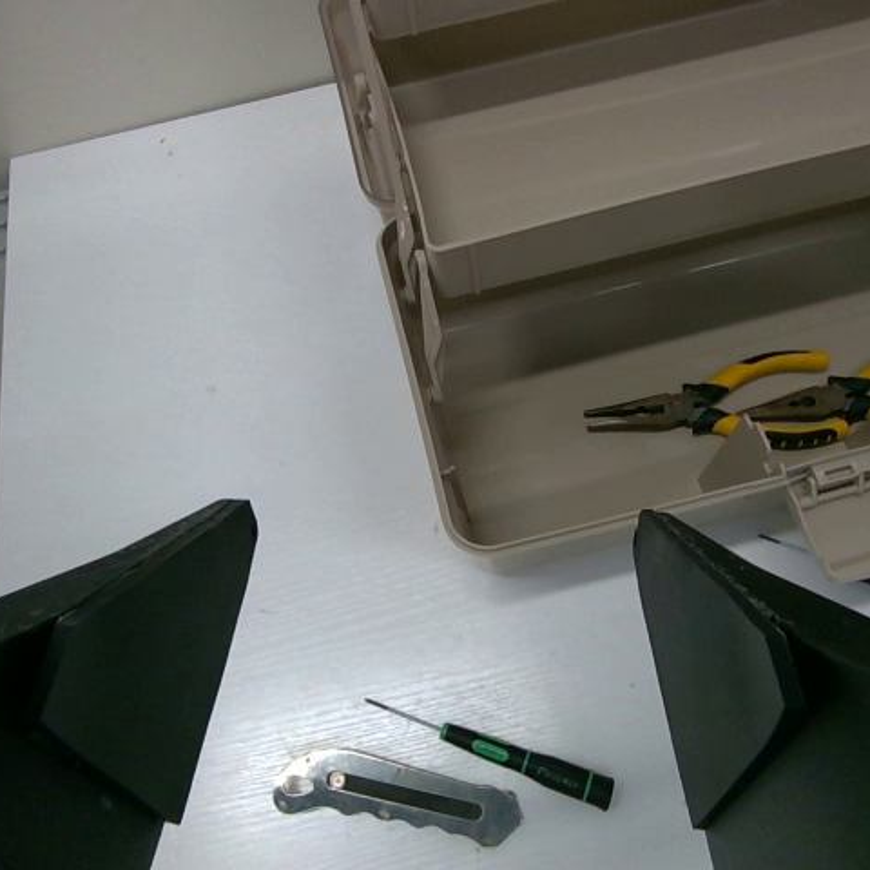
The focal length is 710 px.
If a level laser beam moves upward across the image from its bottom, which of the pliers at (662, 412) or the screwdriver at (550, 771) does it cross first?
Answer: the screwdriver
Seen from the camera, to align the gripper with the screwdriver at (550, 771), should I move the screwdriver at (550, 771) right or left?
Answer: left
